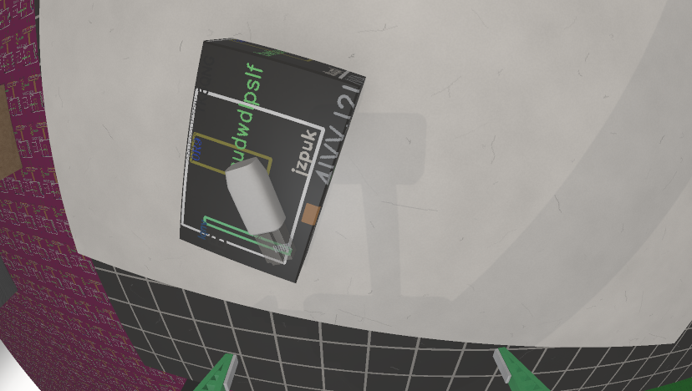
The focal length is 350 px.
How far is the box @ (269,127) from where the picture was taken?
12.2 centimetres.
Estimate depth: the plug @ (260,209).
12.4 centimetres.
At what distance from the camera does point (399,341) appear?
20.2 centimetres.
